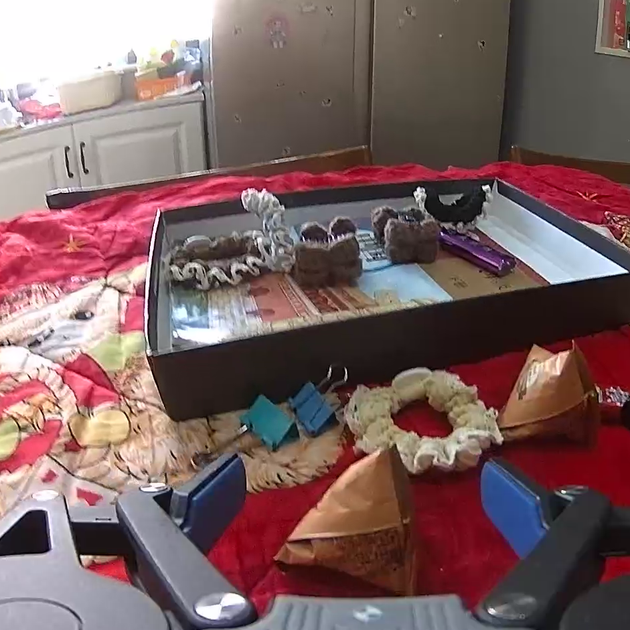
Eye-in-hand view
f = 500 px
> If the robot picked up the brown pyramid-shaped paper packet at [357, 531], which horizontal direction would it need to carry it to reach the black box at [599, 286]?
Right.
> Hey, can you tell me if the cream scrunchie is wider than 4 centimeters?
Yep.
> hey, quick one: if someone slid the brown pyramid-shaped paper packet over to the black box at [599, 286], would it be getting closer to the camera or farther from it?
Farther.
> To get to the black box at [599, 286], must the cream scrunchie move right or left in the picture?
Right.
